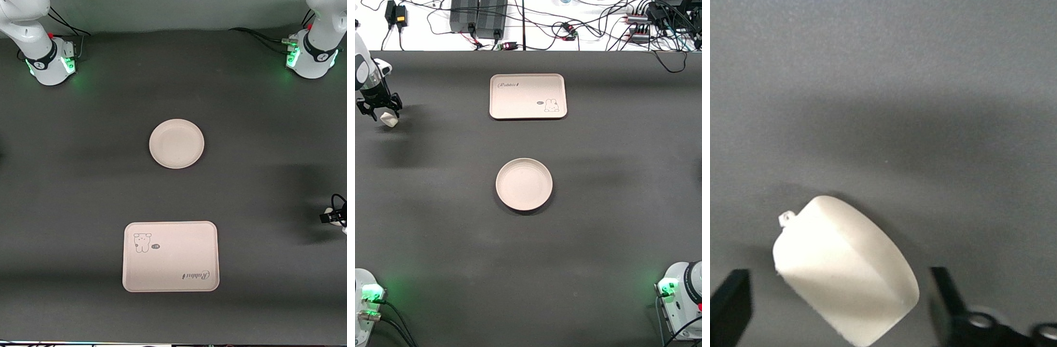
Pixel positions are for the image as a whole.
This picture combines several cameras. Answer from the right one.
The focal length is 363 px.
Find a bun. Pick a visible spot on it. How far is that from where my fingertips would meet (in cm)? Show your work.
Where the fingertips would meet: pixel (841, 296), depth ≈ 16.4 cm
Bun: pixel (842, 282), depth ≈ 14.5 cm
Ahead = object depth - fingertip depth = 14.5 - 16.4 = -1.9 cm
Right of the fingertips ≈ 0.2 cm
Down from the fingertips ≈ -1.3 cm
Straight-line distance = √(ahead² + right² + down²) = √((-1.9)² + 0.2² + (-1.3)²) = 2.3 cm
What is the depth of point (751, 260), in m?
0.191
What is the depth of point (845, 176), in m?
0.175
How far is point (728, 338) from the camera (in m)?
0.128
